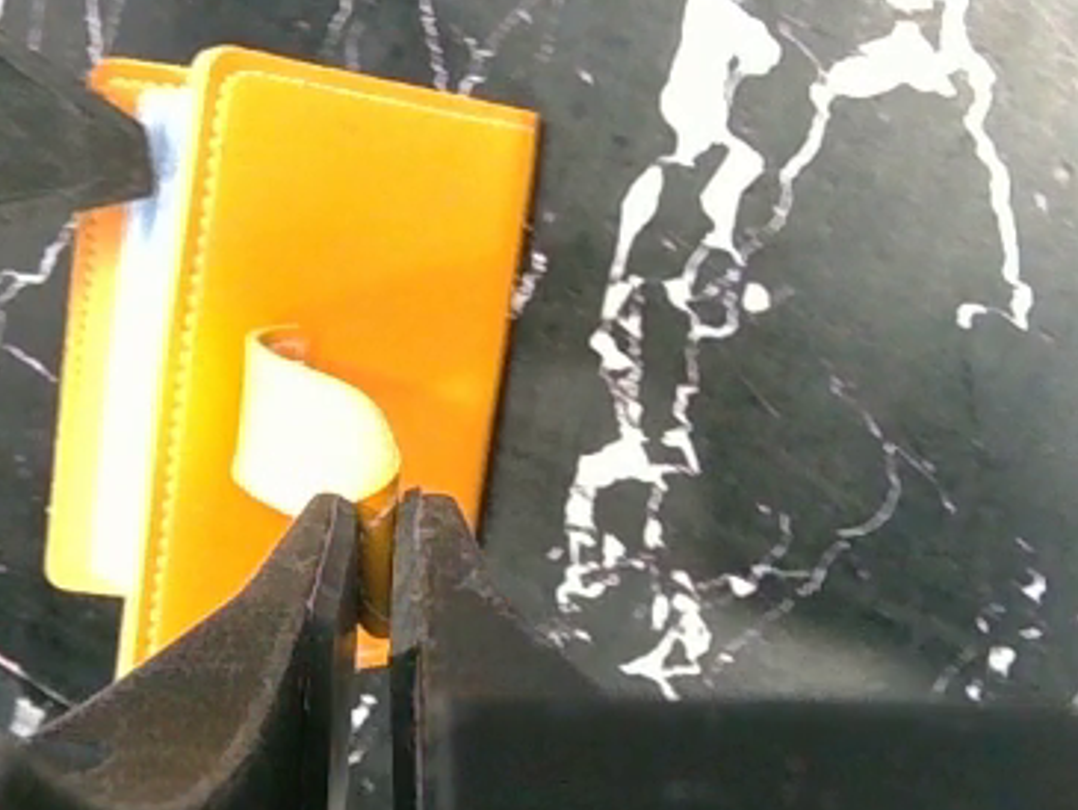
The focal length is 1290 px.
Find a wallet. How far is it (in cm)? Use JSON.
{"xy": [287, 294], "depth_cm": 21.1}
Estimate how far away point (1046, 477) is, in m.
0.21
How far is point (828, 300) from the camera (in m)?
0.22
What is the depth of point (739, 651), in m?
0.23
